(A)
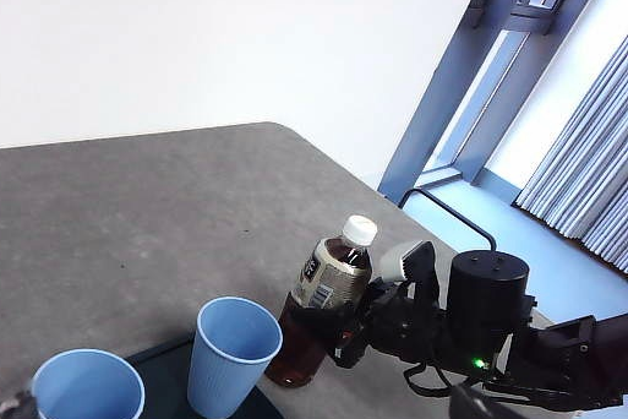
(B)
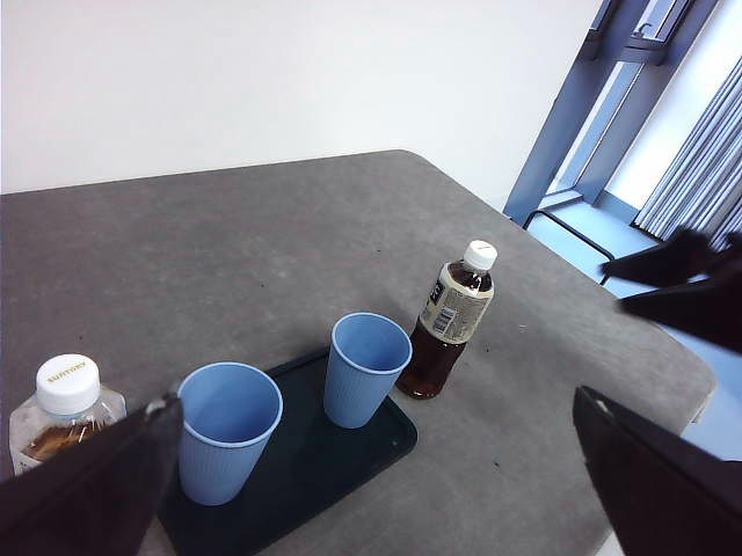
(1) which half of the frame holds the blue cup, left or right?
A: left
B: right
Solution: A
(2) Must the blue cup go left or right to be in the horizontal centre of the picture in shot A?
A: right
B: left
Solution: A
